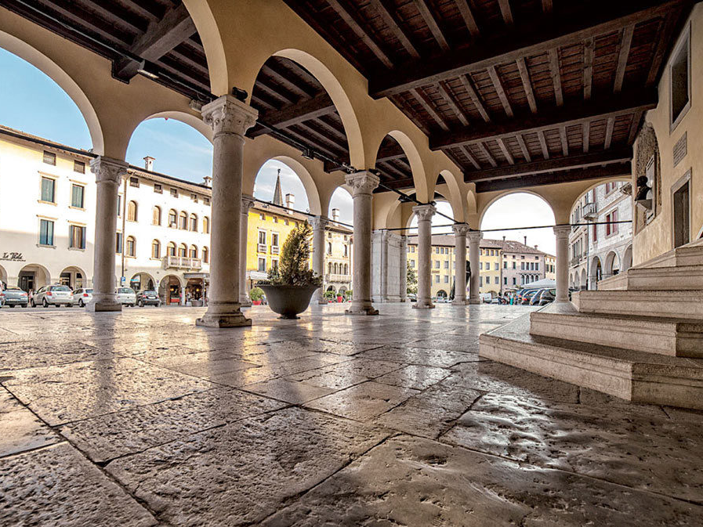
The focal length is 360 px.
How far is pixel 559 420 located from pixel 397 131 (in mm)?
9309

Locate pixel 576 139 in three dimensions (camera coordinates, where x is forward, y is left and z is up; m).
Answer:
(12.06, -7.73, 4.24)

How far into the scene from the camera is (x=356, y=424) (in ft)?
5.36

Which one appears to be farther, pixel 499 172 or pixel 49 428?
pixel 499 172

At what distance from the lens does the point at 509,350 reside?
2.91 m

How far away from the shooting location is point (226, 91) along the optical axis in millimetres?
5786

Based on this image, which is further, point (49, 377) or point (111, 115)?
point (111, 115)

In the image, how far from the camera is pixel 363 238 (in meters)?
8.92

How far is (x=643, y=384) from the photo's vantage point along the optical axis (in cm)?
192

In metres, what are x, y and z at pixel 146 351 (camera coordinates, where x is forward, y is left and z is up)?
(3.42, 1.90, -0.81)

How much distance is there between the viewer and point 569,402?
193 cm

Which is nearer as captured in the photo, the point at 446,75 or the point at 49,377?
the point at 49,377

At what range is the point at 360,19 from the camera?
22.1 feet

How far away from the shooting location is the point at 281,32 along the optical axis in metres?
6.38

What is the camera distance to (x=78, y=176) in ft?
80.2

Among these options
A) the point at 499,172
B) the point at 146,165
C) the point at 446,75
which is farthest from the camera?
the point at 146,165

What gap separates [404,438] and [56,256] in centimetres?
2876

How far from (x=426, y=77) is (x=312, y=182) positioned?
7167 mm

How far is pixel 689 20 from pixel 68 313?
13.9 m

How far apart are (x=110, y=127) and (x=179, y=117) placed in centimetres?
190

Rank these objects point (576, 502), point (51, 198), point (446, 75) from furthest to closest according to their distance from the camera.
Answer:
point (51, 198) → point (446, 75) → point (576, 502)

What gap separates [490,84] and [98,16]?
858 centimetres

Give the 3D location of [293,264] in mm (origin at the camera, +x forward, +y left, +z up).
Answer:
(7197, 1133, -15)
